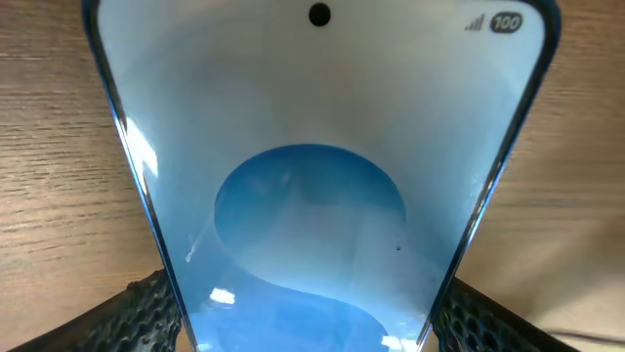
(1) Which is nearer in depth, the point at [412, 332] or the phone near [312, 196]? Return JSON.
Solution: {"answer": "phone near [312, 196]"}
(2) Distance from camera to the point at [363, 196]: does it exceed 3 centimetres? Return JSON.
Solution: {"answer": true}
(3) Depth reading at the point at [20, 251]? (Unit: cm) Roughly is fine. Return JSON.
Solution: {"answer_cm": 13}
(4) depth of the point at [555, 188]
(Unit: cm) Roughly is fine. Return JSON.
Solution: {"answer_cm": 17}
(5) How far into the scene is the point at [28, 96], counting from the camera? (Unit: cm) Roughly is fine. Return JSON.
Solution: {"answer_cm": 10}
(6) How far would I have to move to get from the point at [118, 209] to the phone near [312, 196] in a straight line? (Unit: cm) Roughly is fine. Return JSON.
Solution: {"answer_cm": 10}
